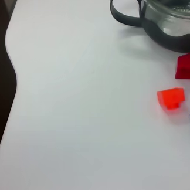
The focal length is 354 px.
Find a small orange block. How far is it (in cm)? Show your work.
Position in the image: (171, 98)
Edges: (159, 102), (184, 96)
Size in pixels = √((184 - 159)² + (102 - 96)²) = 26 px
Physical size ≈ 1.9 cm
Depth = focal length × physical size / size in pixels = 354 × 1.9 / 26 = 25.9 cm
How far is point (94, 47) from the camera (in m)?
0.30
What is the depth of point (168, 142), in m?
0.25
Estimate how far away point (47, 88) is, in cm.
27.8
